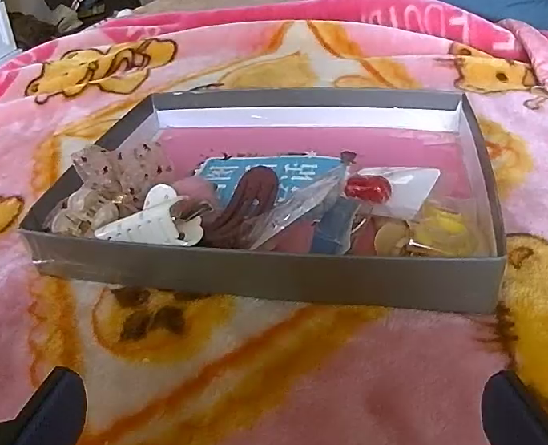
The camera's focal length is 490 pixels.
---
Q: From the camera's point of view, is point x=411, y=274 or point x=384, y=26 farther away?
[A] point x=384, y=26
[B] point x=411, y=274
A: A
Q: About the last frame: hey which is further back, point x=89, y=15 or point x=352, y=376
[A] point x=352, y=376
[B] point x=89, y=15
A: B
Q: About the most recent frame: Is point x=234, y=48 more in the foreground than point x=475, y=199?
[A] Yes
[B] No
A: B
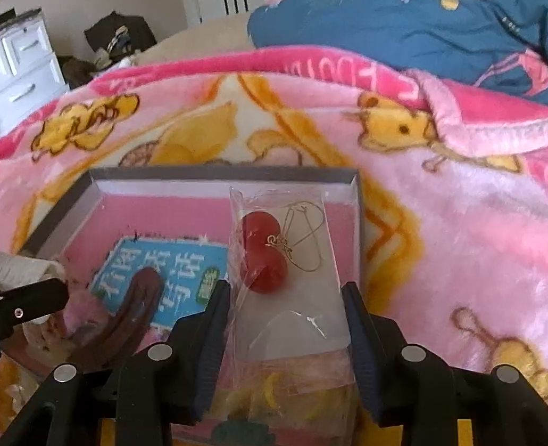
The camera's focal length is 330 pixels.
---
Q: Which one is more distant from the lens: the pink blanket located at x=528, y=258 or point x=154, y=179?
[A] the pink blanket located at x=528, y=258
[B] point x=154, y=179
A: B
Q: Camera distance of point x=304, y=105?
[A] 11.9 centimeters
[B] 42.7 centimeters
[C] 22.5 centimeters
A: B
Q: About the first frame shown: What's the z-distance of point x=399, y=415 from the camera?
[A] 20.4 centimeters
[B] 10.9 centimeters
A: A
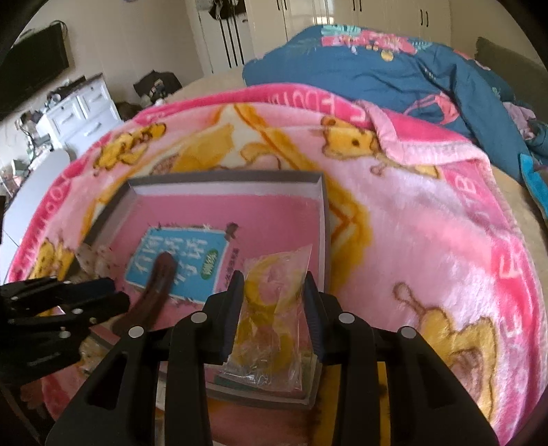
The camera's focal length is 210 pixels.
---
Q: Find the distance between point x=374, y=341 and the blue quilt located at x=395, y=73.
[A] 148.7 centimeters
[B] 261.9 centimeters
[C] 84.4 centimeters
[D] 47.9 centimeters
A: D
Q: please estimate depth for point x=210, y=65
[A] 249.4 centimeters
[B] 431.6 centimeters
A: A
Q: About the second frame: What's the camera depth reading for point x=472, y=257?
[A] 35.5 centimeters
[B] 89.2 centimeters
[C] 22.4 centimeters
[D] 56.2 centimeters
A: C
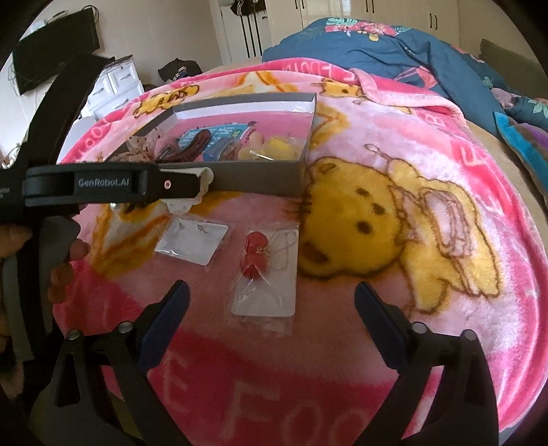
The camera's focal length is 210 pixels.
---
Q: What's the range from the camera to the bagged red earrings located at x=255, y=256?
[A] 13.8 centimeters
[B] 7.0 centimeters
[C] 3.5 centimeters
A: A
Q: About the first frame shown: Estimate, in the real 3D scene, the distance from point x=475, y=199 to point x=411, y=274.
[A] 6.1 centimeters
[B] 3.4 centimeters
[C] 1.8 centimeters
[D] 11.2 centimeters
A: D
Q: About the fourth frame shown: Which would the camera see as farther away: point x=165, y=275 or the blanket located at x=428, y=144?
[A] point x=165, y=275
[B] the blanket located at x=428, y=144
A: B
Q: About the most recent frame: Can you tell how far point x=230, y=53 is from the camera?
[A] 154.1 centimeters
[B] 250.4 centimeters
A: B
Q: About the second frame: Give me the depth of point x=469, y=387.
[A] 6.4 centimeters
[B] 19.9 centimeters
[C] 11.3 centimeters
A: A
